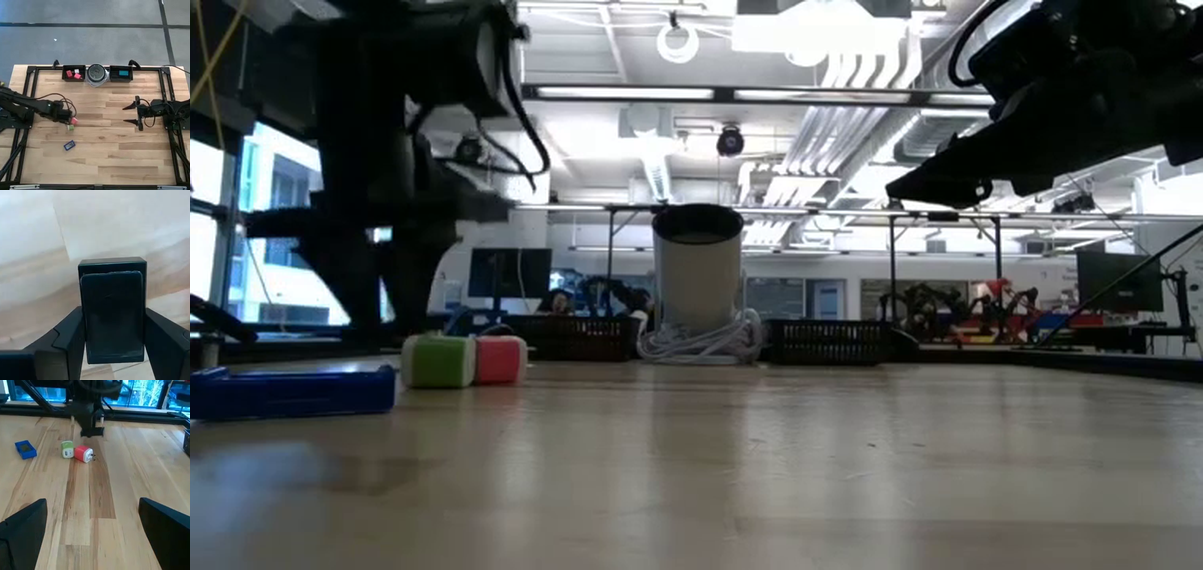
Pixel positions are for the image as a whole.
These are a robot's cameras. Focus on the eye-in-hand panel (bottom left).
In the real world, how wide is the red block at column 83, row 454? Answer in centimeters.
4.6cm.
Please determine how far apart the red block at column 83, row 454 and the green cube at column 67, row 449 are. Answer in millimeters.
41mm.
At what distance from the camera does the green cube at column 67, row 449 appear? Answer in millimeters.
400mm.
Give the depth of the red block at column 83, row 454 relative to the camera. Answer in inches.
15.3in.
